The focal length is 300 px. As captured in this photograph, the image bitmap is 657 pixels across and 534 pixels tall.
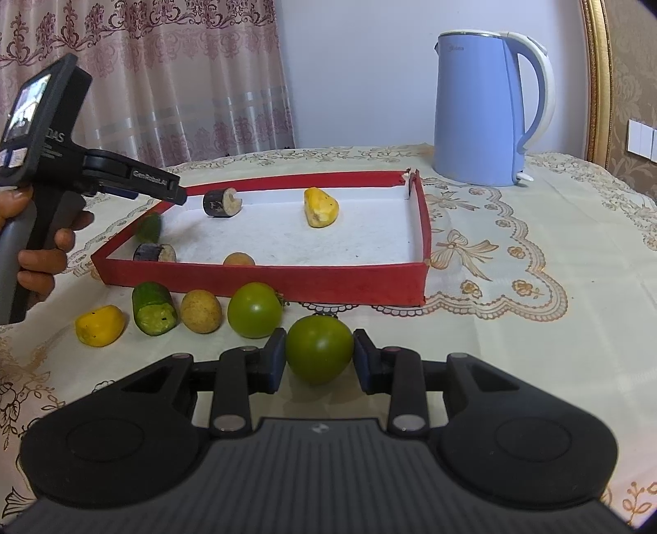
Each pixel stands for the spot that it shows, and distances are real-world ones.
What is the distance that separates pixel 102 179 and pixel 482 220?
0.35m

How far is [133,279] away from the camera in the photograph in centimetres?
24.5

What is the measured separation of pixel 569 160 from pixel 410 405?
29.73 inches

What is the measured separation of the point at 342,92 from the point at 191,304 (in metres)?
1.24

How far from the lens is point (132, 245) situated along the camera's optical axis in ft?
1.02

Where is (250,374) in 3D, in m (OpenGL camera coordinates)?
(-0.021, -0.036, -0.089)

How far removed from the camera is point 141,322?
7.36 inches

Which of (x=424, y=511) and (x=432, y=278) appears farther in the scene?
(x=432, y=278)

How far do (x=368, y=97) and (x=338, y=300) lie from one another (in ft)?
3.80

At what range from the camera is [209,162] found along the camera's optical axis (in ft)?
2.31

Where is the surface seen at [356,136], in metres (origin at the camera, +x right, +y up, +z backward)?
(0.160, 0.531, -1.239)

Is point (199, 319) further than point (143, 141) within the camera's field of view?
No

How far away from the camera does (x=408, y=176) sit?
13.11 inches

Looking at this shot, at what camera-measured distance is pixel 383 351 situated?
0.10m

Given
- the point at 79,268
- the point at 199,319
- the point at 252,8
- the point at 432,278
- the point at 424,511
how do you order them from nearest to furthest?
1. the point at 424,511
2. the point at 199,319
3. the point at 432,278
4. the point at 79,268
5. the point at 252,8

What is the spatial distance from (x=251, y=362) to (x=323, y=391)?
7.3 centimetres

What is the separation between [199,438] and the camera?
0.162ft

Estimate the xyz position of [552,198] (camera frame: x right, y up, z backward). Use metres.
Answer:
(0.328, 0.087, -0.331)

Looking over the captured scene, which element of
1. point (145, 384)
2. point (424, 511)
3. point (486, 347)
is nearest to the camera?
point (424, 511)

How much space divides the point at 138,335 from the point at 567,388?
0.29 meters

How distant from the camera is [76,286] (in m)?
0.27

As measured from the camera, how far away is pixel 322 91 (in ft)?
3.95

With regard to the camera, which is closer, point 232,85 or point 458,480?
point 458,480
